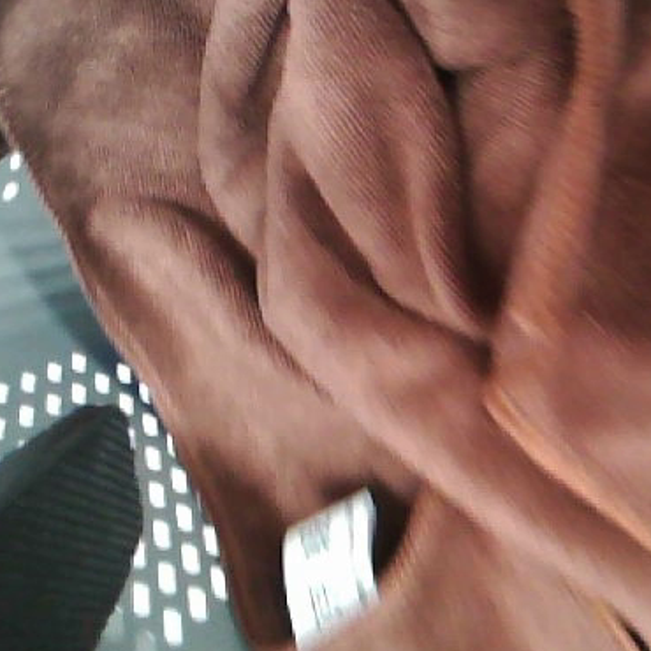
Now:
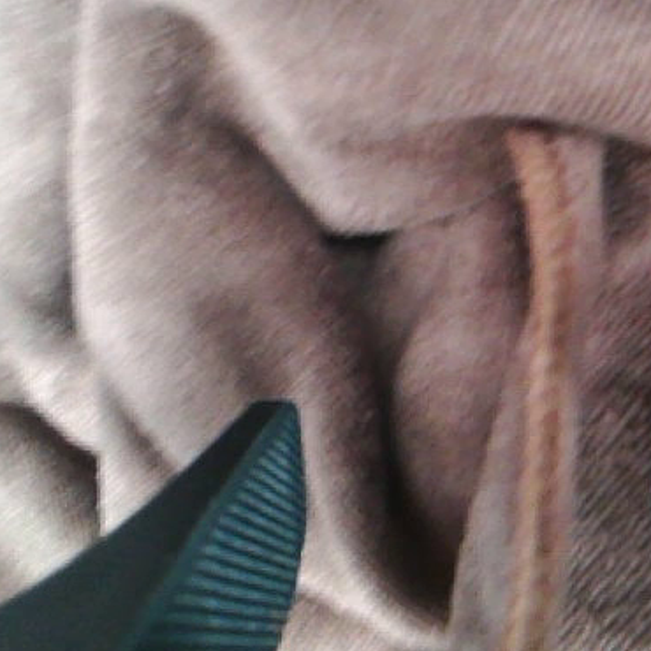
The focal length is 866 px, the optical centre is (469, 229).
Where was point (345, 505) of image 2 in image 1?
[437, 240]
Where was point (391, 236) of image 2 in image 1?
[479, 71]
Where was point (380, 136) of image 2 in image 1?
out of view
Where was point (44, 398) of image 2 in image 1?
[218, 183]
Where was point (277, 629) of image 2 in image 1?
on the gripper
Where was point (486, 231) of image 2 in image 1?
[544, 64]
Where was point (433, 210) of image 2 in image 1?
[509, 50]
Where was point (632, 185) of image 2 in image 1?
[641, 27]
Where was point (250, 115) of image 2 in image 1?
out of view
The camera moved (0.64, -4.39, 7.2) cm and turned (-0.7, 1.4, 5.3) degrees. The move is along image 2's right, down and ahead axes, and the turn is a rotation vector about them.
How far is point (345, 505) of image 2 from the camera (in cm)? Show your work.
In image 1: (437, 240)
Lens distortion: small
With the camera's turn undone = (437, 240) rotated by (0.7, -1.4, -5.3) degrees = (416, 233)
Parallax in y = 233 − 505 = -272 px
Pixels from centre = 233 − 229 = 4 px
Depth = (focal length × move down − pixels from centre × move ahead) ÷ parallax = (866 × (-4.39) − 4 × 7.2) ÷ (-272) = (-3801.74 − 28.8) ÷ (-272) = -3830.54 ÷ (-272) = 14.1 cm
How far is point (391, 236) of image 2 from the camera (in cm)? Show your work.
In image 1: (479, 71)
Lens distortion: small
With the camera's turn undone = (479, 71) rotated by (0.7, -1.4, -5.3) degrees = (443, 61)
Parallax in y = 61 − 236 = -175 px
Pixels from centre = 61 − 229 = -168 px
Depth = (focal length × move down − pixels from centre × move ahead) ÷ parallax = (866 × (-4.39) − (-168) × 7.2) ÷ (-175) = (-3801.74 − (-1209.6)) ÷ (-175) = -2592.14 ÷ (-175) = 14.8 cm
